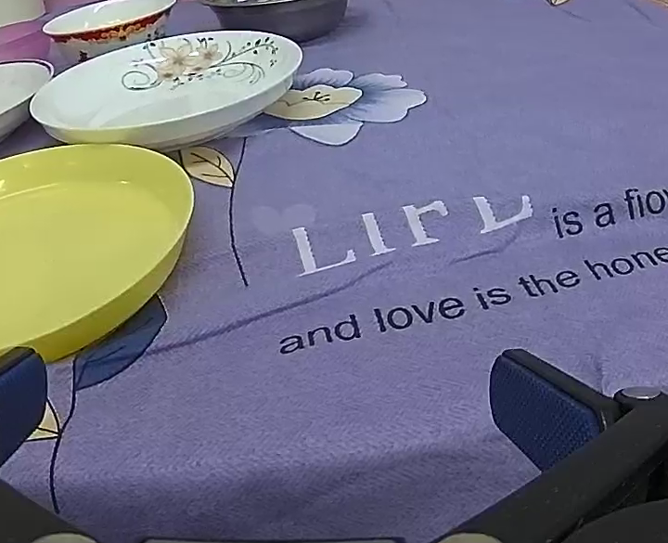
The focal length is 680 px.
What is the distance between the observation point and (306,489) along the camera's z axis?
0.199 m

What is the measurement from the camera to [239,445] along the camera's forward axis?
0.206 meters

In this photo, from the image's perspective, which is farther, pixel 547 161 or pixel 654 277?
pixel 547 161

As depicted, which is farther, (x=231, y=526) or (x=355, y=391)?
(x=355, y=391)

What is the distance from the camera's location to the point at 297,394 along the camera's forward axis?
0.732 ft

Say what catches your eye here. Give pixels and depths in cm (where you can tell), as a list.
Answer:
- red-patterned white bowl (111, 25)
- yellow plate (14, 259): 30.4 cm
- flowered white plate (167, 85): 47.5 cm
- steel bowl (280, 0)

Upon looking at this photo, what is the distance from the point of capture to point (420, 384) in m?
0.221

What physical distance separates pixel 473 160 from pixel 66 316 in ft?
0.680

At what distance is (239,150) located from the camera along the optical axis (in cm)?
38.3

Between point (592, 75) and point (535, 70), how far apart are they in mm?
40

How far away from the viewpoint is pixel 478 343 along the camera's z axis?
0.234 meters

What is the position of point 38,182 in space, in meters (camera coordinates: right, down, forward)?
(-0.165, -0.047, 0.360)

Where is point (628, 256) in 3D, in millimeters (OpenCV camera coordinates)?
(119, -3, 262)

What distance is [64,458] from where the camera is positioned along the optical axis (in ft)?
0.663

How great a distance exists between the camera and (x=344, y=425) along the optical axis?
8.29 inches

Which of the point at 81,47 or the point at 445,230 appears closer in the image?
the point at 445,230

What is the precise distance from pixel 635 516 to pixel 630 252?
0.223 metres

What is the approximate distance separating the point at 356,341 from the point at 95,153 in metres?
0.200
